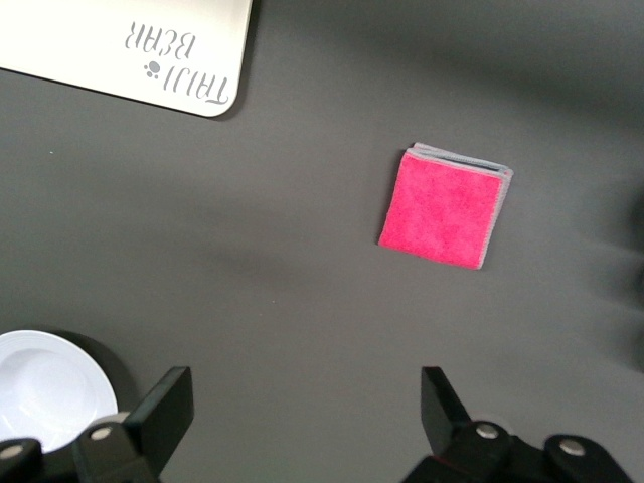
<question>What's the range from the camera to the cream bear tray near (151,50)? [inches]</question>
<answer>17.6in.</answer>
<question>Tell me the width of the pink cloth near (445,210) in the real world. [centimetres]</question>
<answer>12.0cm.</answer>
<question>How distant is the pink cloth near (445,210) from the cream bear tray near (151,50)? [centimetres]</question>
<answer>38.5cm.</answer>
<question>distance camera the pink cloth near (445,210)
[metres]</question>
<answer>0.439m.</answer>
